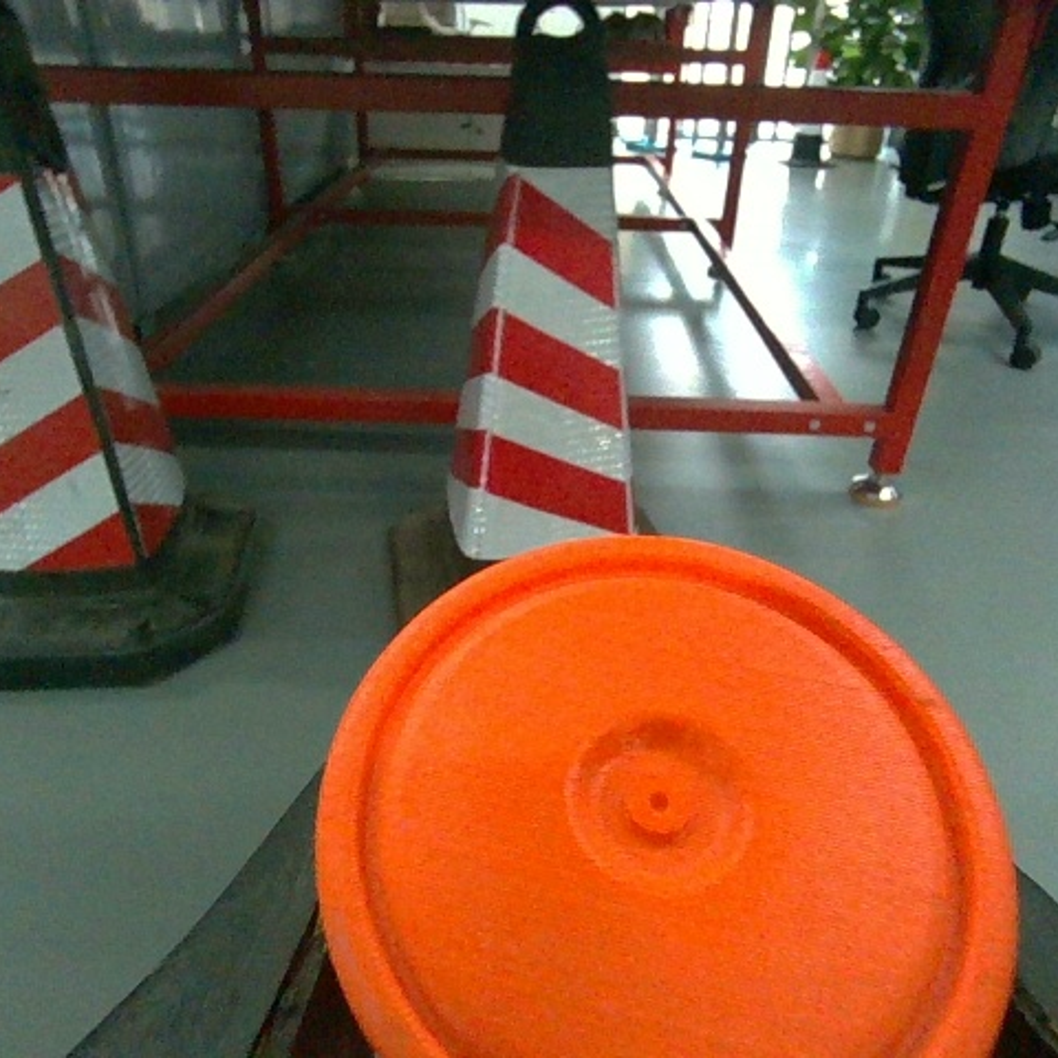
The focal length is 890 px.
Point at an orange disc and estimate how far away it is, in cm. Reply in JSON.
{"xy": [651, 805], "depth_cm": 6.4}
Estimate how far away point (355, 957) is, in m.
0.060
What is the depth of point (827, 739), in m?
0.065
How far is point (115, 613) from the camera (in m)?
0.977
